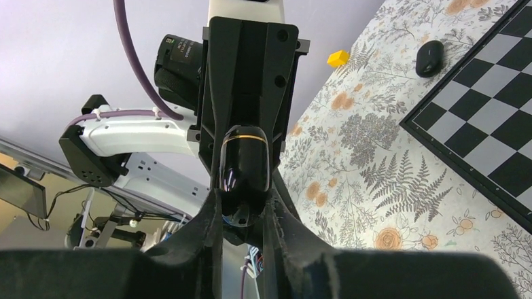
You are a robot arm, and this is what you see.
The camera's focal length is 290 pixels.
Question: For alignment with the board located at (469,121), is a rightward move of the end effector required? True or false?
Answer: True.

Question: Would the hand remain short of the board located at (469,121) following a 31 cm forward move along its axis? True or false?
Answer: False.

